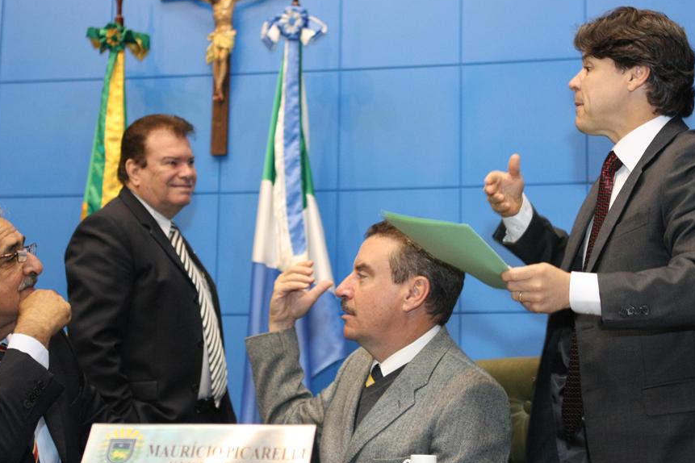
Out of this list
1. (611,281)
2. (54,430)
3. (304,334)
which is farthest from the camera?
(304,334)

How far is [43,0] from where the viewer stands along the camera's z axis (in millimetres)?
4816

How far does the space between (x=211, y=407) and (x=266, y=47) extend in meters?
1.82

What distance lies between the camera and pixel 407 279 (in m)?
2.48

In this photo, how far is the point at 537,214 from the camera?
266 centimetres

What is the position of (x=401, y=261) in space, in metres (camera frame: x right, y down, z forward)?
(0.13, 0.08, 2.49)

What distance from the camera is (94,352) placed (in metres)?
3.15

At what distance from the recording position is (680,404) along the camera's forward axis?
2067 mm

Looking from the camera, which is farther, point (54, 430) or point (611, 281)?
point (54, 430)

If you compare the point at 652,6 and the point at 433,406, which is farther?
the point at 652,6

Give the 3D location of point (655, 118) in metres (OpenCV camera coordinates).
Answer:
(0.73, -0.27, 2.37)

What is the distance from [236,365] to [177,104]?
1.23 m

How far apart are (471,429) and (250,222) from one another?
99.5 inches

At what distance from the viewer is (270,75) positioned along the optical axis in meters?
4.54

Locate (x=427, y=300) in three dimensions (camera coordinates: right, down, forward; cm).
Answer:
(20, 17, 246)

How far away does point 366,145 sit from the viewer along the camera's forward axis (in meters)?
4.42

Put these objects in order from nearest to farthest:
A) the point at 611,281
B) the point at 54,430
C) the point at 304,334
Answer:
the point at 611,281, the point at 54,430, the point at 304,334

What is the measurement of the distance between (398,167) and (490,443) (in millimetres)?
2363

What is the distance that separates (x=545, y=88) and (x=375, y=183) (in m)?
0.83

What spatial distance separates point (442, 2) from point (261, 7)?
2.72 feet

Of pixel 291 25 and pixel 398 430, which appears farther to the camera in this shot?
pixel 291 25

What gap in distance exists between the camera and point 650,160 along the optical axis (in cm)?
225

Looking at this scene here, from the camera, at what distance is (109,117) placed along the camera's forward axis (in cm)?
438
